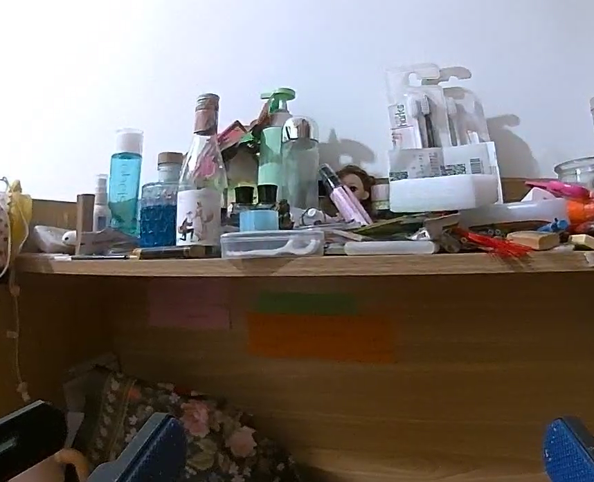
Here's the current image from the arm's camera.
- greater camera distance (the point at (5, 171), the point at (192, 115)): the point at (5, 171)
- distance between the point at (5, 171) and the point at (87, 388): 62 cm
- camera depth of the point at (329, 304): 55 cm
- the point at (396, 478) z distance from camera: 51 cm
